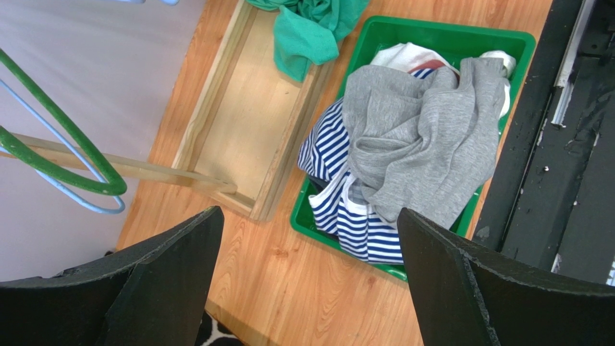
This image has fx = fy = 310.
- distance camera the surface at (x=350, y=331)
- 50 cm
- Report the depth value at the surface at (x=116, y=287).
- 7 cm
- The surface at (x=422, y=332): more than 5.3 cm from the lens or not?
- Yes
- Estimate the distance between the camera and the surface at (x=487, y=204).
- 46 cm
